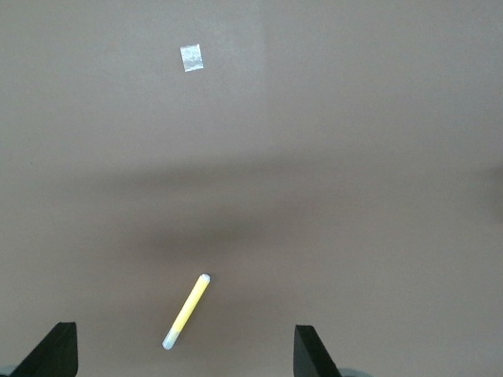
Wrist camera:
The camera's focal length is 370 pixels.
Operator: What forward advance puts the fingertips level with the pen at (186, 312)? Round it.
Robot: 0.36 m
Operator: You're trying to reach the pen at (186, 312). Move left or right?
Robot: left
